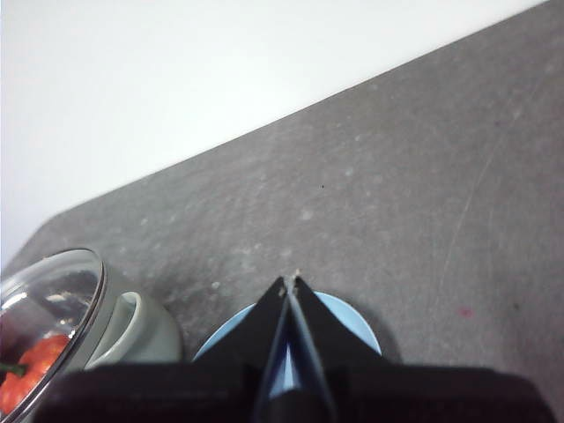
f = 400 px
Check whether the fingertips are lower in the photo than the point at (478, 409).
No.

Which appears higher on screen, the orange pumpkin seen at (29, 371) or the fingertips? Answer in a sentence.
The fingertips are higher in the picture.

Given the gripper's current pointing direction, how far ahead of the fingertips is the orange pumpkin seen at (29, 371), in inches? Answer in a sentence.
To be level with the orange pumpkin seen at (29, 371), the gripper must still advance 6.7 in.

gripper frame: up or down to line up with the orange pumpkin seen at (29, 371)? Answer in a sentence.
For pointing at the orange pumpkin seen at (29, 371), the required vertical shift in the end effector's frame is down.

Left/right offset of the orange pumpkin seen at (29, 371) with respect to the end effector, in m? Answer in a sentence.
The horizontal offset in the image from the tool tip to the orange pumpkin seen at (29, 371) is 0.236 m to the left.

